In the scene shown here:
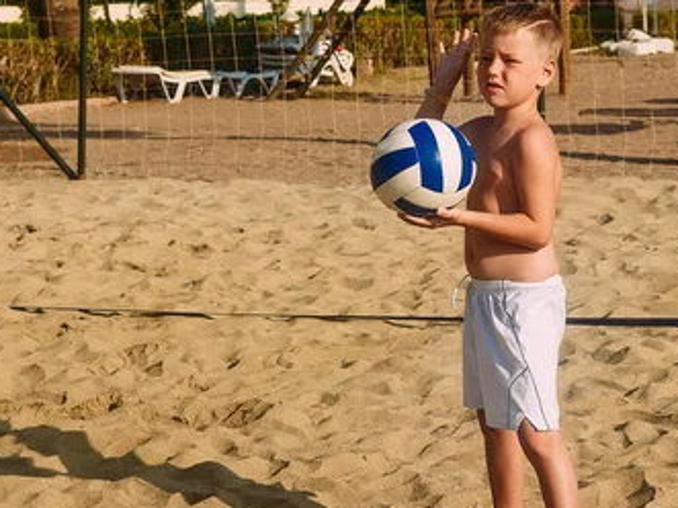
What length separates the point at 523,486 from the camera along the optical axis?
13.5ft

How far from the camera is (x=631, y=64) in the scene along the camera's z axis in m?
21.8

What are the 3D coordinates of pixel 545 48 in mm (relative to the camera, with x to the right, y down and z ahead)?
(455, -453, 3569)

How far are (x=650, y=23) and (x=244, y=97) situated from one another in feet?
44.4

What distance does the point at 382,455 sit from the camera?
4658 millimetres

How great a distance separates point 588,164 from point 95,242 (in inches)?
175

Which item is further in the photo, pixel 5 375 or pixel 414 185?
pixel 5 375

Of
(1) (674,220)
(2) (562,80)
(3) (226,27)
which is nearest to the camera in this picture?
(1) (674,220)

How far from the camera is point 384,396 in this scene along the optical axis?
17.3 ft

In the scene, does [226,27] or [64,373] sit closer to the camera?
[64,373]

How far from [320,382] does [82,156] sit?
5.32 metres

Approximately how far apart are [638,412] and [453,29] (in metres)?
14.6

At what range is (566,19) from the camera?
1736 cm

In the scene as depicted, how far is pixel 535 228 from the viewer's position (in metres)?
3.52

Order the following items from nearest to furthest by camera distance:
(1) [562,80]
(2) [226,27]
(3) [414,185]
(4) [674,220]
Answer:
(3) [414,185] < (4) [674,220] < (1) [562,80] < (2) [226,27]

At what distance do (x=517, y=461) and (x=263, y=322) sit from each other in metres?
2.62

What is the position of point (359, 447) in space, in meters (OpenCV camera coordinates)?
(0.06, 0.56, 4.74)

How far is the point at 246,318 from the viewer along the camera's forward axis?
20.7ft

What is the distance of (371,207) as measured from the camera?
28.7 ft

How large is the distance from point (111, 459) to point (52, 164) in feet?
23.0

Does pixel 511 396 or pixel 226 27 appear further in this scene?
pixel 226 27

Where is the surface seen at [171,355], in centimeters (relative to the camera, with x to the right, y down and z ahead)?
(-60, 36, 583)

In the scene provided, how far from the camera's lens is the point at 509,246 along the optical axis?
359 cm
